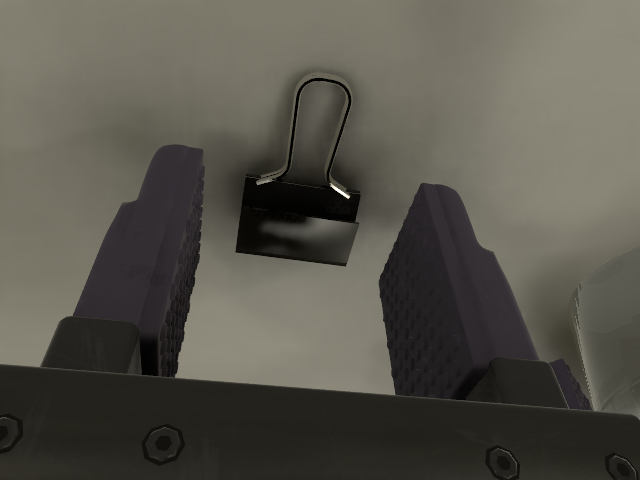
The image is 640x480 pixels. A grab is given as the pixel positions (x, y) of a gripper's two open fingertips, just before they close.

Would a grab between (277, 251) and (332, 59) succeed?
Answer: Yes

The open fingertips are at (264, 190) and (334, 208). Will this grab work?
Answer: No

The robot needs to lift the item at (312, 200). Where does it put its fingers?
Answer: [[196, 177], [394, 219]]

